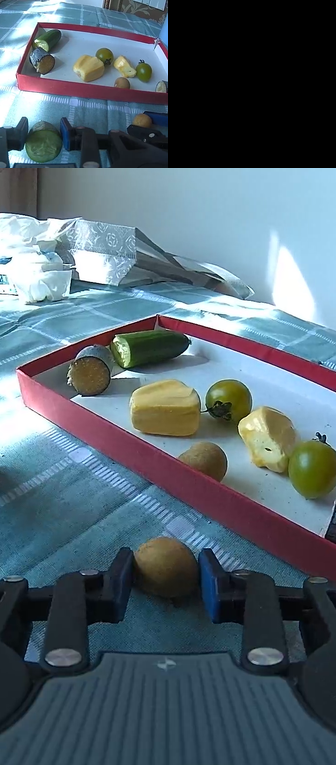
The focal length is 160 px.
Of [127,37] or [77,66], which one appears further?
[127,37]

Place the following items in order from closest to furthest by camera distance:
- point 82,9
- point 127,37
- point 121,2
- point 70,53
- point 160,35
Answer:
1. point 70,53
2. point 127,37
3. point 160,35
4. point 82,9
5. point 121,2

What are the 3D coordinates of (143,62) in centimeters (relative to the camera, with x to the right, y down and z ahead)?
(11.9, -4.1, 29.6)

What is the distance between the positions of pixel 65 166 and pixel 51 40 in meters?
0.274

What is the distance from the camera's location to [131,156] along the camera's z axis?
0.069 metres

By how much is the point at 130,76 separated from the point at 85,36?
0.147m

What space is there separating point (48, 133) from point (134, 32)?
454 mm

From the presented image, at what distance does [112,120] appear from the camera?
228mm

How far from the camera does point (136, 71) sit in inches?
11.45

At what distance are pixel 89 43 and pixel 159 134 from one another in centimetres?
26.0

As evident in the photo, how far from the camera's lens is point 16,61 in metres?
0.275

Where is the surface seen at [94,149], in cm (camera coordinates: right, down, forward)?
(0.6, 3.3, 7.7)

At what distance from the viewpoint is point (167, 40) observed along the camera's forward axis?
47.3cm

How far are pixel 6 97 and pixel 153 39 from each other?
1.234 ft

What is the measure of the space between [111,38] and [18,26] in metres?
0.246

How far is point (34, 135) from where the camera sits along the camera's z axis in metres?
0.119

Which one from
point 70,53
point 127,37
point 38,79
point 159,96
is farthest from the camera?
point 127,37

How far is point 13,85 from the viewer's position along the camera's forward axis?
9.16 inches

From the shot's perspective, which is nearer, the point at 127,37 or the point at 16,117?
the point at 16,117

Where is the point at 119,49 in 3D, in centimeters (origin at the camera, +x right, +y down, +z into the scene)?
(8.8, -8.1, 36.7)

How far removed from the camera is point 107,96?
0.798ft

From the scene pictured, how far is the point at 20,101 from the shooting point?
0.217 m

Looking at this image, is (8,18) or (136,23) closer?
(8,18)
